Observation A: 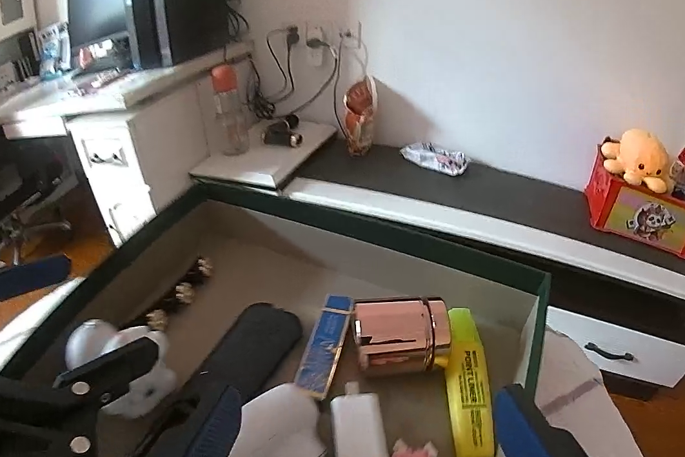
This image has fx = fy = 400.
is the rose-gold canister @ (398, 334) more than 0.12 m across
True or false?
False.

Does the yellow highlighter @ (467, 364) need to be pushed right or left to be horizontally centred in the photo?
left

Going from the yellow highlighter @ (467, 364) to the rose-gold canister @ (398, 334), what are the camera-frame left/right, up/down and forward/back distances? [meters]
left: 0.043, up: 0.020, back: 0.013

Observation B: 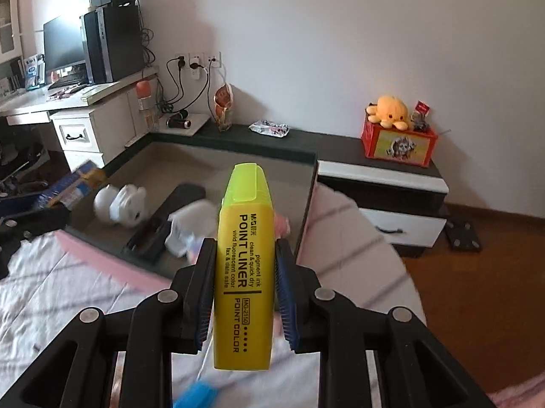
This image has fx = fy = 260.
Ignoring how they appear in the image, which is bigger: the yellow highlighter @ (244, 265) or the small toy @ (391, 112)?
small toy

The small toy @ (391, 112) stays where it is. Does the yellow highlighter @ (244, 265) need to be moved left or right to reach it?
right

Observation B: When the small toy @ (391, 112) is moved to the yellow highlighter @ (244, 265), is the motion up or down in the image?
down

